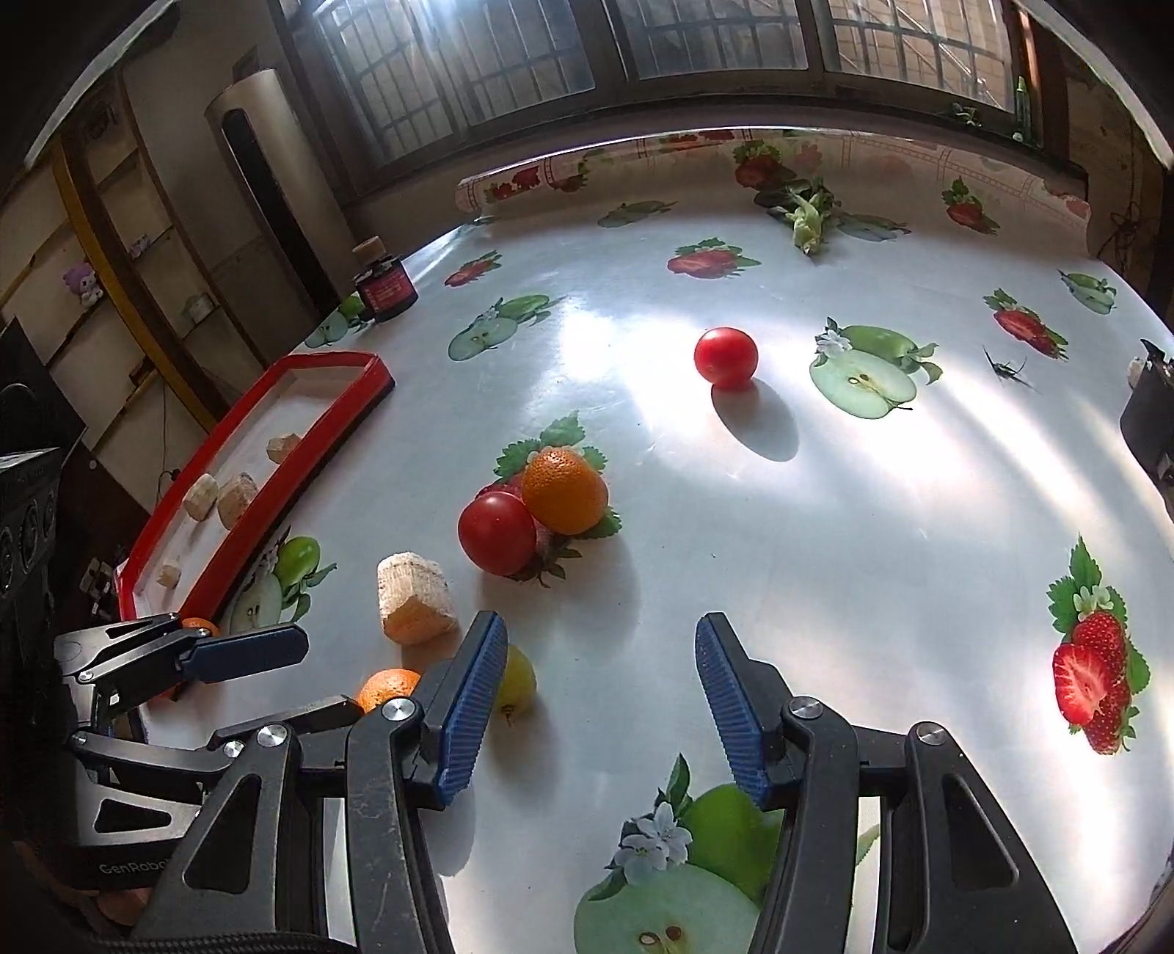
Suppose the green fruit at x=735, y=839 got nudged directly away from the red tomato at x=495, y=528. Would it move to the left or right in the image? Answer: Right.
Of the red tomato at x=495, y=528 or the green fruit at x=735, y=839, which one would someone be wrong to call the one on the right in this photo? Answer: The red tomato.
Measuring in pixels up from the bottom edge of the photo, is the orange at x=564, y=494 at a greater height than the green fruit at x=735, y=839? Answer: Yes.
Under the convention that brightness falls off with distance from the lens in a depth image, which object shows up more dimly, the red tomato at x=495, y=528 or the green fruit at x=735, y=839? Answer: The red tomato.
